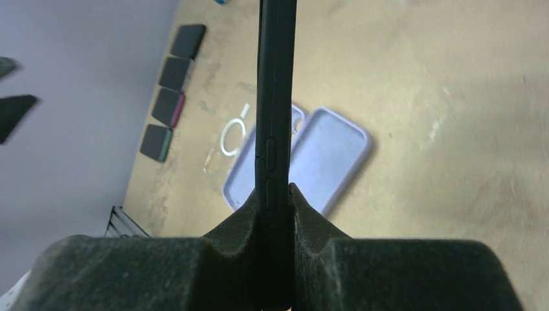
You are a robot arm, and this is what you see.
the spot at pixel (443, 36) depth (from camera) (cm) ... 22.4
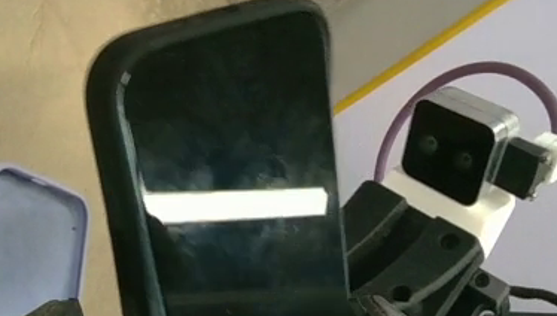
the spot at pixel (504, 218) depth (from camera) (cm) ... 29.0
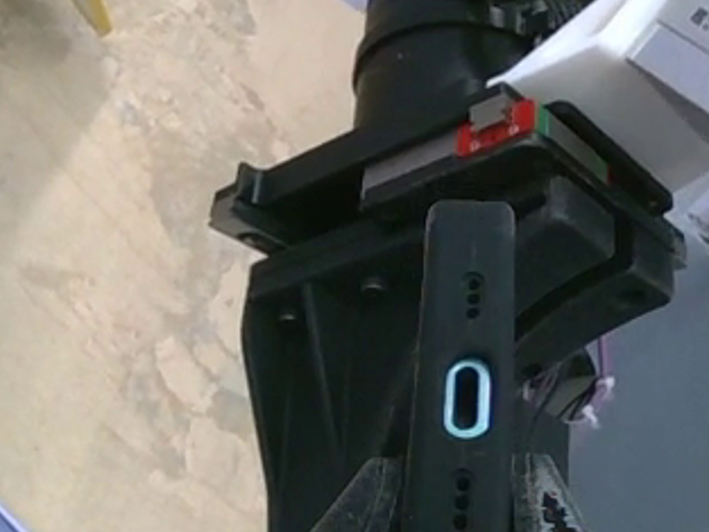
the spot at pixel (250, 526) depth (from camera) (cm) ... 47.5
